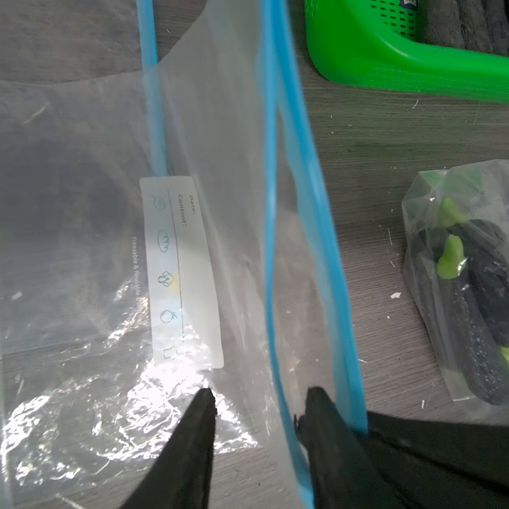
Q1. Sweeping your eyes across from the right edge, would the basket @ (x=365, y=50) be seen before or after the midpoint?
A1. before

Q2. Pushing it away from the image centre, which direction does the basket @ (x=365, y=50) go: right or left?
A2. right

